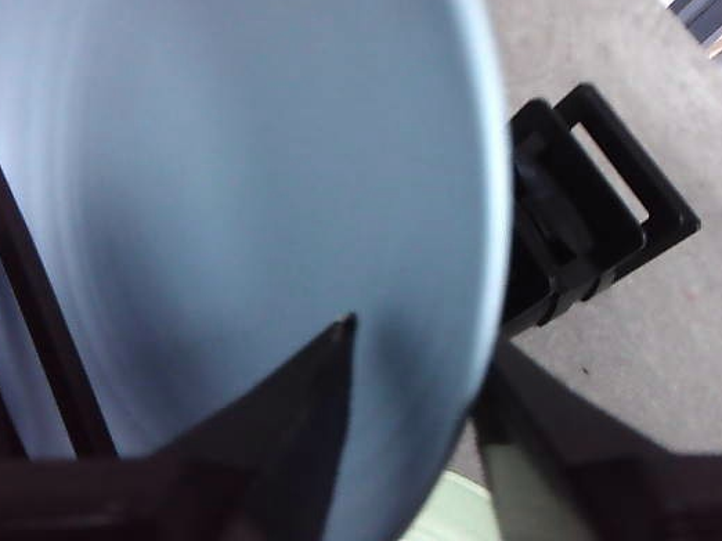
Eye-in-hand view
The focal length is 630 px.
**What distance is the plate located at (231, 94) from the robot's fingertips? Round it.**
3 in

